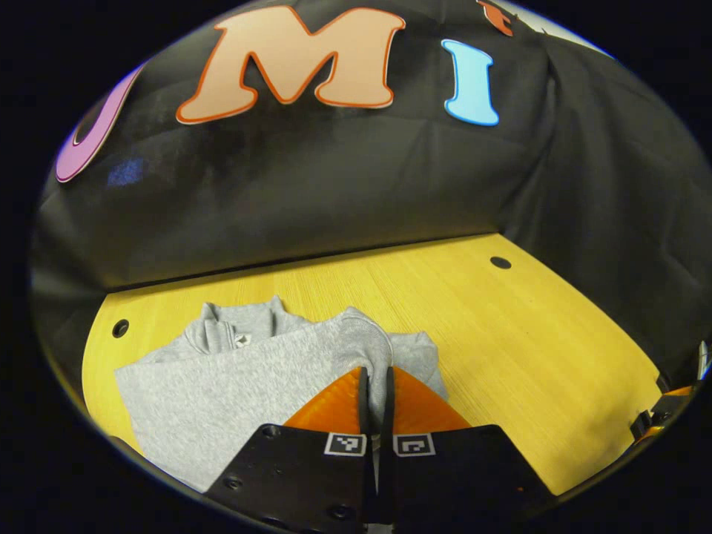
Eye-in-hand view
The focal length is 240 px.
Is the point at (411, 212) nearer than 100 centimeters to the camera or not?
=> Yep
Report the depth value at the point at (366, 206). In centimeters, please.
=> About 41.8 centimeters
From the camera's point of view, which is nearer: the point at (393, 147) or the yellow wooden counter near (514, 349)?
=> The yellow wooden counter near (514, 349)
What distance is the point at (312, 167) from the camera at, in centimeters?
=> About 34.3 centimeters
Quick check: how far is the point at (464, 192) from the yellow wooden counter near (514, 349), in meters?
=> About 0.383 meters
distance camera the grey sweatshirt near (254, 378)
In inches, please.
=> About 8.5 inches
